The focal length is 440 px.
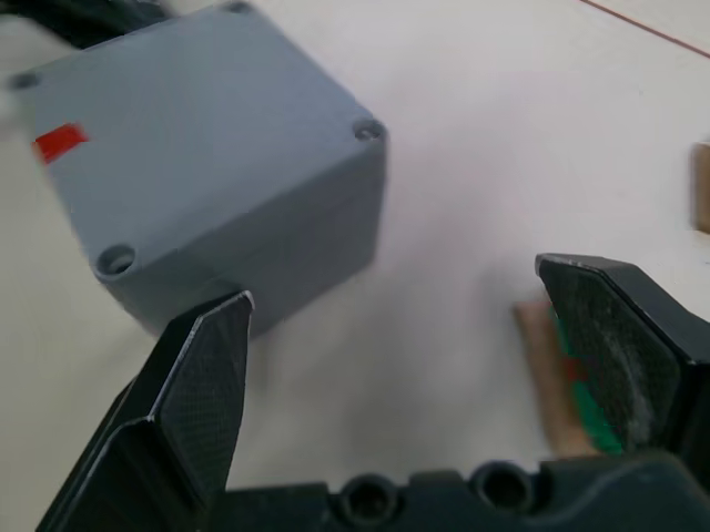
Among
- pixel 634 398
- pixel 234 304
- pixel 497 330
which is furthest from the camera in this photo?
pixel 497 330

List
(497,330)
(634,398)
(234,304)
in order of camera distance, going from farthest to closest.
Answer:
(497,330) > (234,304) > (634,398)

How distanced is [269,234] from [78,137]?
0.047m

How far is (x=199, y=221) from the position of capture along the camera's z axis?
0.269 ft

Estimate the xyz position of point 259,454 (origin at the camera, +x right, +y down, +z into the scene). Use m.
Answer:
(-0.025, 0.049, 0.110)

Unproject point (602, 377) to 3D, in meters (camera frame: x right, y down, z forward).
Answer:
(0.045, 0.021, 0.079)

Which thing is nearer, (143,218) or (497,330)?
(143,218)

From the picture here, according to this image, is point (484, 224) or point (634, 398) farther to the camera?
point (484, 224)

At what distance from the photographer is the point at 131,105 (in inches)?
3.90

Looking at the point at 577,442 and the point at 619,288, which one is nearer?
the point at 619,288

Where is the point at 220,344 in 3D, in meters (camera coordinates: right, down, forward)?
(-0.028, 0.017, 0.087)

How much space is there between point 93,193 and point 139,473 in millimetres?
55

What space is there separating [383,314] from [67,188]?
0.088 m

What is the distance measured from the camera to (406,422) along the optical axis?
0.118 m

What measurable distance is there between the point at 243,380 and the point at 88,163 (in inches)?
2.24

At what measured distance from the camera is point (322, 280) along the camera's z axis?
12.7cm

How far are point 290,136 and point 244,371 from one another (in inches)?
2.11

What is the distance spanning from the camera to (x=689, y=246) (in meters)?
0.157

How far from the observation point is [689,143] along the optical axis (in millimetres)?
187

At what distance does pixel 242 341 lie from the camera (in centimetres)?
9.9

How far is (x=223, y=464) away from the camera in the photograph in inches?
3.05

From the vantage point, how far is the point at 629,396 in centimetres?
7.0

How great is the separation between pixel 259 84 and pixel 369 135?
31 mm
